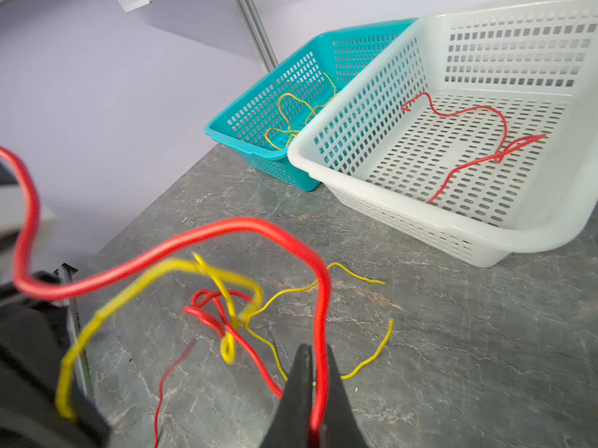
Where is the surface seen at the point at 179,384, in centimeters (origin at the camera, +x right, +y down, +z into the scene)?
(-13.7, 17.4, 30.6)

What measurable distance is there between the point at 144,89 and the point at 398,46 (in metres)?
0.553

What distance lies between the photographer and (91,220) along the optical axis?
1.964 ft

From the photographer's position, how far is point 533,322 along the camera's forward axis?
7.91 inches

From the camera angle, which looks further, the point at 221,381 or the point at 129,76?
the point at 129,76

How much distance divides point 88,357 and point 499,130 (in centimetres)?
65.9

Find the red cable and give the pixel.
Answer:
(260,225)

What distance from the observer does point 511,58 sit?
0.332 meters

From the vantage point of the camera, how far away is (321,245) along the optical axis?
339 mm

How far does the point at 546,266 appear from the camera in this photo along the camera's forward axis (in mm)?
219

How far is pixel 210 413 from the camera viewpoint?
0.889 feet

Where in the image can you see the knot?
[229,316]

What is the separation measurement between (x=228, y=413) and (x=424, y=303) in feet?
0.729

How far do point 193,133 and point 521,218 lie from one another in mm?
712

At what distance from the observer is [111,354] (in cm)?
38.0

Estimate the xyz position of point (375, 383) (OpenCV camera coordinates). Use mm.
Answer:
(69, 133, 225)

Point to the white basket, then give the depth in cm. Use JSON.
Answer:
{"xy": [493, 236], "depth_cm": 15.2}

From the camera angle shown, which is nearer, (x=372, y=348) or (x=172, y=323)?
(x=372, y=348)

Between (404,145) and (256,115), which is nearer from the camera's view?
(404,145)

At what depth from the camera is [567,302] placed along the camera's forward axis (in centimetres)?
19.8
